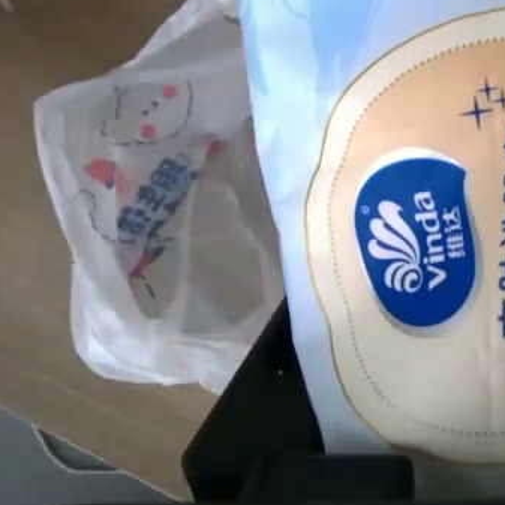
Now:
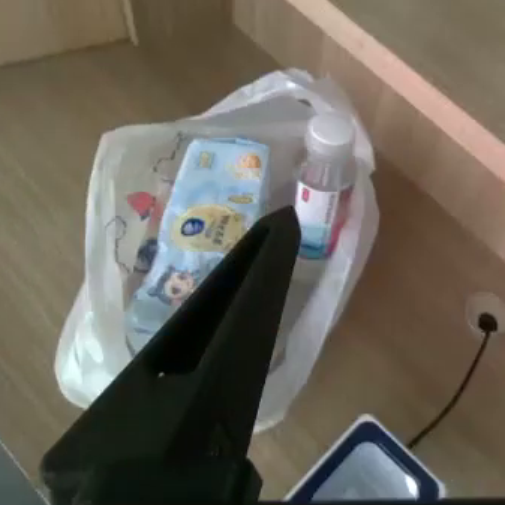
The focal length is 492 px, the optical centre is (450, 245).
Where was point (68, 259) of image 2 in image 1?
[41, 253]
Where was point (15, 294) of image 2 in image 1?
[1, 301]
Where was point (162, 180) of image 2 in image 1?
[114, 144]
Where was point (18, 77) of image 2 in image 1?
out of view
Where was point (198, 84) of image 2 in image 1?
[100, 38]
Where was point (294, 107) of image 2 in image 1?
[226, 26]
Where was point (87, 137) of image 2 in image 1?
[1, 123]
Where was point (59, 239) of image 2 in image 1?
[21, 235]
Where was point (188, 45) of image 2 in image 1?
out of view
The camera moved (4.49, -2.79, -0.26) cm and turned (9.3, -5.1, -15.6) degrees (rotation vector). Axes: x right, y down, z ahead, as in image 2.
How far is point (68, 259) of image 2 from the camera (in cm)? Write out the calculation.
Match in image 1: (41, 253)
Lens distortion: too large to triangulate
Depth by eye ≈ 47.0 cm
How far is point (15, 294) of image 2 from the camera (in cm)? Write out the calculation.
Match in image 1: (1, 301)
Lens distortion: too large to triangulate
Depth by eye ≈ 43.9 cm
